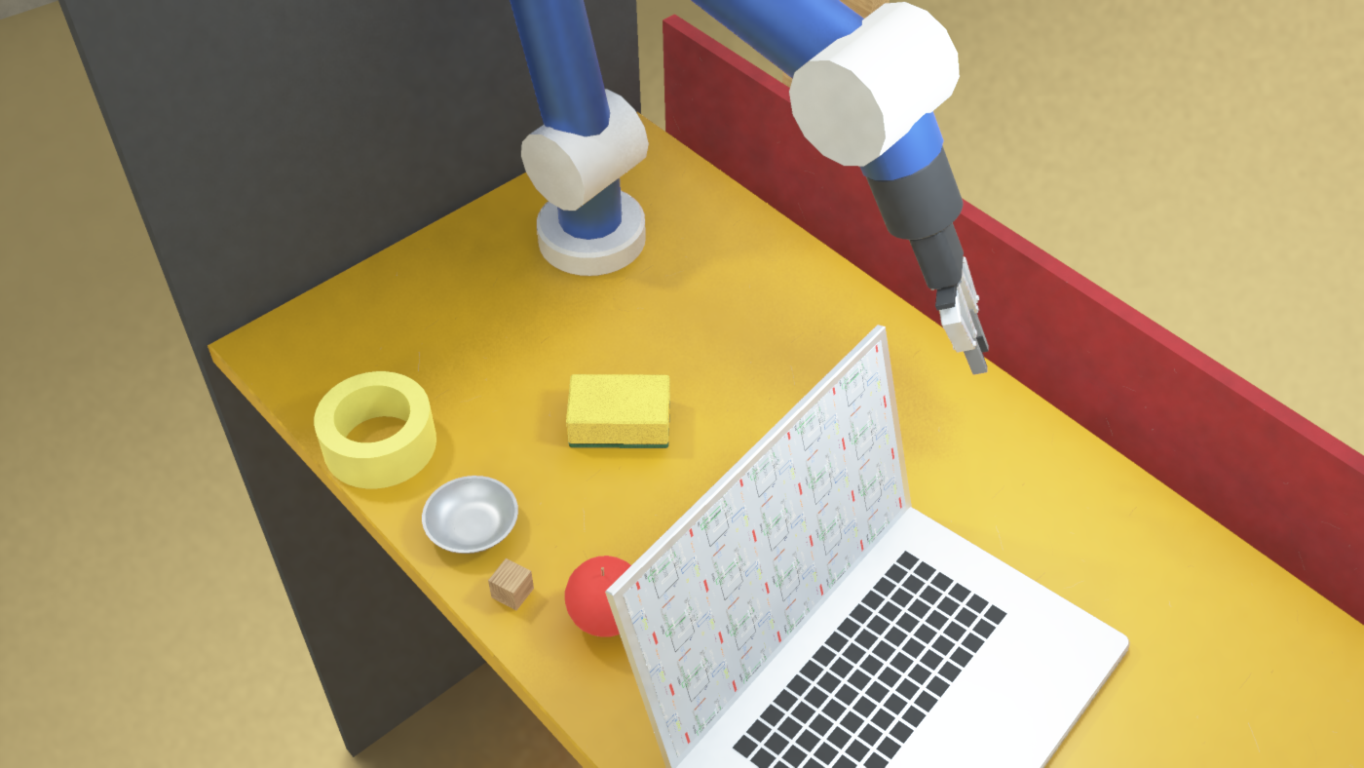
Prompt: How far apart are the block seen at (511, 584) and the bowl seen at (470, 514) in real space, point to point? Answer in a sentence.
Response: The Euclidean distance from the block seen at (511, 584) to the bowl seen at (470, 514) measures 0.4 ft.

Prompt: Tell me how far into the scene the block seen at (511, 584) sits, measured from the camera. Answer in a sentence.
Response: In camera coordinates, the block seen at (511, 584) has a depth of 4.4 ft.

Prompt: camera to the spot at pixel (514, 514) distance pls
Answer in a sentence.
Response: The photo places the spot at pixel (514, 514) at a depth of 4.6 ft.

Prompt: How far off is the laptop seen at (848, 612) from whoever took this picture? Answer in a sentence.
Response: The laptop seen at (848, 612) sits 4.3 ft from the camera.

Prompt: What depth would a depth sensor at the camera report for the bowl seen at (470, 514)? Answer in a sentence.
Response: The bowl seen at (470, 514) lies at roughly 4.6 ft from the camera.

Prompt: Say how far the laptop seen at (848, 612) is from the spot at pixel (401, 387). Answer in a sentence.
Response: The distance separating the laptop seen at (848, 612) and the spot at pixel (401, 387) is roughly 1.6 ft.

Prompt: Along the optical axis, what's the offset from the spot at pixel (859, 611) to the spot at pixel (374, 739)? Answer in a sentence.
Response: The extra depth of the spot at pixel (374, 739) over the spot at pixel (859, 611) is 3.1 ft.

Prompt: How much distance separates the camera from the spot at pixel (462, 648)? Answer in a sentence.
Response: From the viewpoint of this photo, the spot at pixel (462, 648) is 7.6 ft away.

